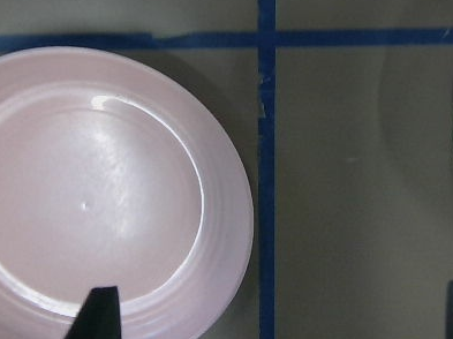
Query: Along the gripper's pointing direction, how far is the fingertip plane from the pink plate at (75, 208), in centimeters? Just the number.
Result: 14.6
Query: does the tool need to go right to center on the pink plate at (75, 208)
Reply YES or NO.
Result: NO.
